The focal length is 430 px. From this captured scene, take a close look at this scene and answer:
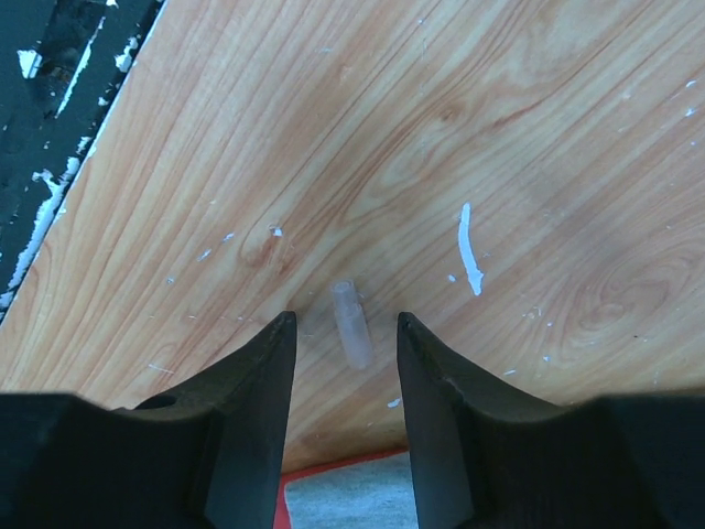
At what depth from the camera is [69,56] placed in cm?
11.1

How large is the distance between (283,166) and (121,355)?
0.099 metres

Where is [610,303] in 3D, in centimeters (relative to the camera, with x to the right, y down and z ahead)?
(9.1, 1.4, 14.7)

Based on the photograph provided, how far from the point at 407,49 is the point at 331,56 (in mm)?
20

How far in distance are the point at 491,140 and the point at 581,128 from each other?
0.081 ft

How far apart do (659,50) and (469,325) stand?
0.314ft

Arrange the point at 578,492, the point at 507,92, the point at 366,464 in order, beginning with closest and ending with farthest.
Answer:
the point at 578,492, the point at 507,92, the point at 366,464

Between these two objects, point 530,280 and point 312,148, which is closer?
point 312,148

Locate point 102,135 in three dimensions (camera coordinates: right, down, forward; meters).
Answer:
(-0.070, -0.036, 0.121)

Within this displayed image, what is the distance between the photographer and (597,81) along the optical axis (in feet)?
0.370

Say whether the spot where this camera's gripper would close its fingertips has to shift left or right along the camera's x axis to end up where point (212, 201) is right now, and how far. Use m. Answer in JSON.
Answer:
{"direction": "left", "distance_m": 0.035}

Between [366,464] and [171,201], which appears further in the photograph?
[366,464]

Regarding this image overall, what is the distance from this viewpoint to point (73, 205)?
0.431ft

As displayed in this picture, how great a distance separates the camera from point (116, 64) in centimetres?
11.2

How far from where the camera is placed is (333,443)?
18.4cm

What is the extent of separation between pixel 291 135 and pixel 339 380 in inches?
3.71

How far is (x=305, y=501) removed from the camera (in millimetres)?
162

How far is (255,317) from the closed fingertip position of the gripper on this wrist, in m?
0.027

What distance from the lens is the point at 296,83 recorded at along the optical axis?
0.374 feet

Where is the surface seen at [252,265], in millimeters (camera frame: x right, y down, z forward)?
(-32, 1, 141)

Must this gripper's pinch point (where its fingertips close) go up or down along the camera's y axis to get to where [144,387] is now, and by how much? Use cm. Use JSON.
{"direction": "down", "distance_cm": 3.0}

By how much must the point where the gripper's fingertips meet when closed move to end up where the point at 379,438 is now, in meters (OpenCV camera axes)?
(0.019, 0.055, 0.033)

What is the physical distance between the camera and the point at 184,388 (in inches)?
3.19

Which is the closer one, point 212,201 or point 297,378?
point 212,201

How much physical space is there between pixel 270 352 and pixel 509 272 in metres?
0.084

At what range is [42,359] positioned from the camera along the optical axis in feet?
0.534

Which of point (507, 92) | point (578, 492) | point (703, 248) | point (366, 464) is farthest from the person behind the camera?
point (366, 464)
